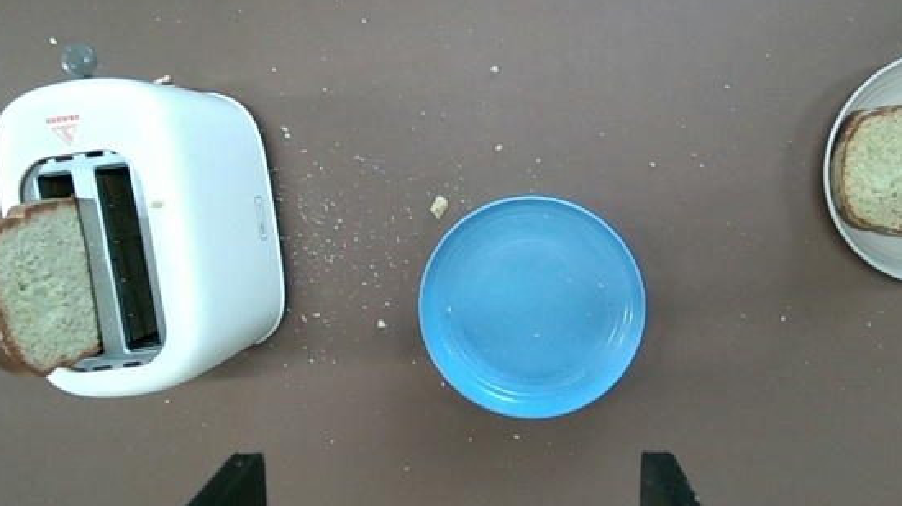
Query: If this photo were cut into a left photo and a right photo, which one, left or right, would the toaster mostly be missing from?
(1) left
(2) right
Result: 2
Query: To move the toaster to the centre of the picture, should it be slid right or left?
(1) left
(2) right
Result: 2
